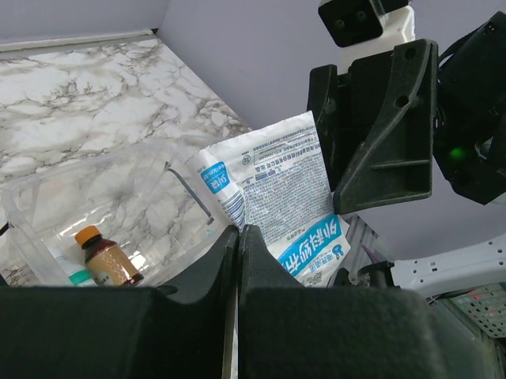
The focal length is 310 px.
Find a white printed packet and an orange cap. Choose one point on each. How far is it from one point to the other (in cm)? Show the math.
White printed packet: pixel (264, 175), depth ~ 15.4 cm
Orange cap: pixel (90, 232), depth ~ 39.7 cm
Offset across the image ~ 22.5 cm
Depth offset = 39.7 - 15.4 = 24.3 cm
Distance = sqrt(offset across the image**2 + depth offset**2) = sqrt(22.5**2 + 24.3**2) = 33.1 cm
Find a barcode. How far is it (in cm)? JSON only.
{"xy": [232, 207], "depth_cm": 14.0}
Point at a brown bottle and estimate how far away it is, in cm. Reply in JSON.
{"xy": [111, 268], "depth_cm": 38.2}
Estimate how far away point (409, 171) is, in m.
0.20
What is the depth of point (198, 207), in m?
0.57
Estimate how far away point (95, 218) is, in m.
0.45
